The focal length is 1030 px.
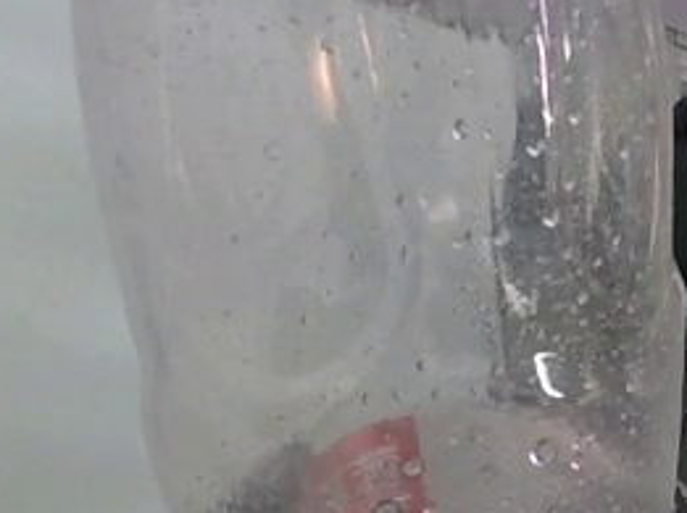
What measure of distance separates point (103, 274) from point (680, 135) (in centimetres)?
29.3

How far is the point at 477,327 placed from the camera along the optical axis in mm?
82

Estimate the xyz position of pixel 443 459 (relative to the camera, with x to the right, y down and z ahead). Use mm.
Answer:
(8, 16, 79)

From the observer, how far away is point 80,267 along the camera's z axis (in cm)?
54.1

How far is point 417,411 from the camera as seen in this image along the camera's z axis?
0.080 m

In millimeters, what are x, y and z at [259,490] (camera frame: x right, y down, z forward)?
(-7, 19, 82)

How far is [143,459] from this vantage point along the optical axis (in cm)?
47.8

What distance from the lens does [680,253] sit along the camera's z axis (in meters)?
0.468

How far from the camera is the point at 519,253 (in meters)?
0.082

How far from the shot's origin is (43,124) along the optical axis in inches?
23.62

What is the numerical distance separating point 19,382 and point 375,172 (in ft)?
1.452

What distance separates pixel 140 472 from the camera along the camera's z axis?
18.63 inches

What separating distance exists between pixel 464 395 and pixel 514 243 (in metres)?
0.013
